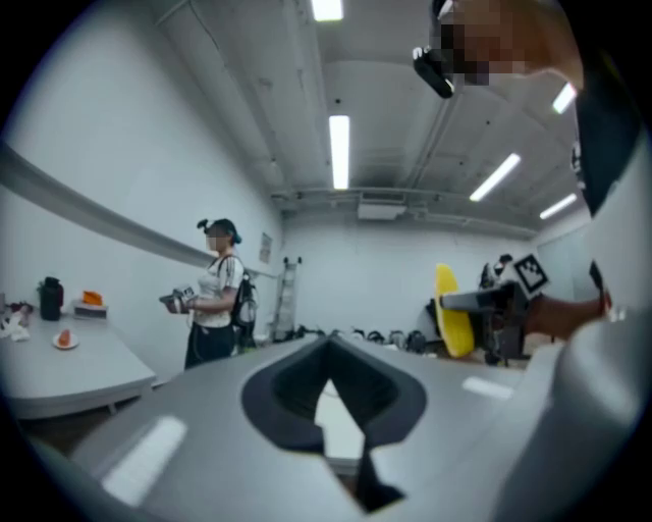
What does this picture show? A fisheye view of a white-walled room with a person wearing a backpack and holding a device, another person close to the camera at the upper right, a table on the left, and a yellow object held up on the right.
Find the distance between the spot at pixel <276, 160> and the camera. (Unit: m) 2.05 meters
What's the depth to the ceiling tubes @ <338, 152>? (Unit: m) 1.71 meters
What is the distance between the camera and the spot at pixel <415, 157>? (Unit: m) 2.20 meters
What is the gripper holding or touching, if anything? Nothing that can be seen.
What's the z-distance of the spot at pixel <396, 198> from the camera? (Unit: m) 2.88 meters
